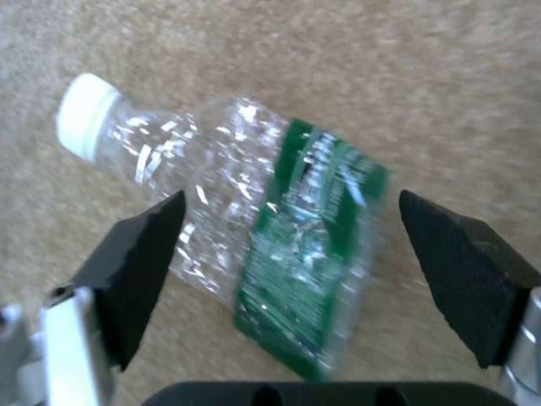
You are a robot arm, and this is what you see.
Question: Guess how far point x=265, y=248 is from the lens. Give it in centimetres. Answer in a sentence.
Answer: The distance between the lens and point x=265, y=248 is 12.7 cm.

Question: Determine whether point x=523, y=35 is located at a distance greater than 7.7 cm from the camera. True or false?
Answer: True.

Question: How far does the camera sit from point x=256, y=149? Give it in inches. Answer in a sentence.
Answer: Relative to the camera, point x=256, y=149 sits at a depth of 5.7 in.

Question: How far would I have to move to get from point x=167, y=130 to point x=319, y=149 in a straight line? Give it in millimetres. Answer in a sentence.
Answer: The 3D distance between point x=167, y=130 and point x=319, y=149 comes to 87 mm.

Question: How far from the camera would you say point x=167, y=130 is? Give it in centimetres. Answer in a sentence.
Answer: Along the camera's viewing axis, point x=167, y=130 is 15.5 cm out.

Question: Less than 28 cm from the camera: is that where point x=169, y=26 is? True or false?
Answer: True.

